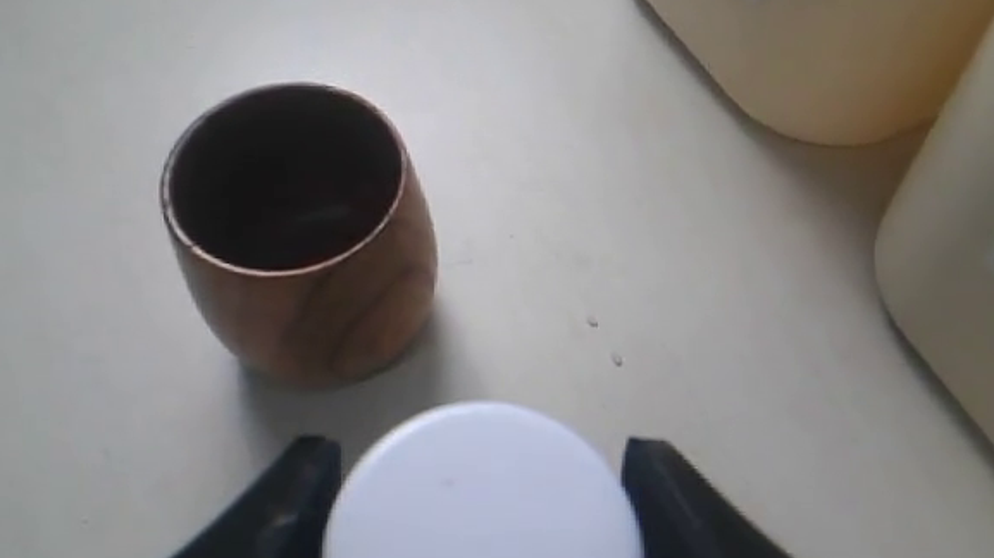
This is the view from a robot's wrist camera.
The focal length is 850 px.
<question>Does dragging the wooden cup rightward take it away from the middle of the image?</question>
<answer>no</answer>
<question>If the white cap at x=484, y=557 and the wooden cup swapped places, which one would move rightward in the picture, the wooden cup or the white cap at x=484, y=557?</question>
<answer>the wooden cup</answer>
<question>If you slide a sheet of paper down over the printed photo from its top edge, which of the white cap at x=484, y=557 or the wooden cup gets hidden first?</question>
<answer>the wooden cup</answer>
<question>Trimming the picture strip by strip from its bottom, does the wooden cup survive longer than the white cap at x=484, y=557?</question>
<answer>yes</answer>
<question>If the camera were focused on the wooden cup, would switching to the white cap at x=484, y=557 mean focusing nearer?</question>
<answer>yes</answer>
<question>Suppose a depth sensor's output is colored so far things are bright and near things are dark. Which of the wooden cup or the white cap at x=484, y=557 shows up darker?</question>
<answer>the white cap</answer>
